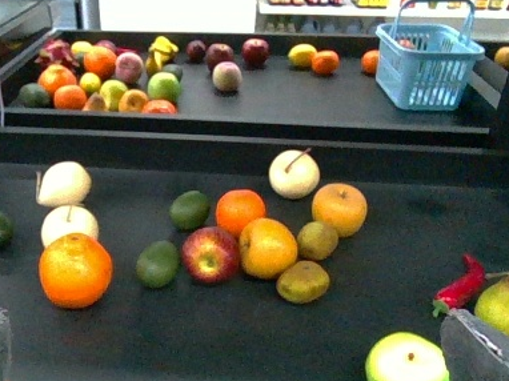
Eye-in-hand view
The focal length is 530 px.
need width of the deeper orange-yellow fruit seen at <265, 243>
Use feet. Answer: about 0.3 feet
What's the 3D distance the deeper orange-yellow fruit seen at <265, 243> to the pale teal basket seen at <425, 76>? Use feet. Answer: about 2.9 feet
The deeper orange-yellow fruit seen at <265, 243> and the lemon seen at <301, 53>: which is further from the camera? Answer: the lemon
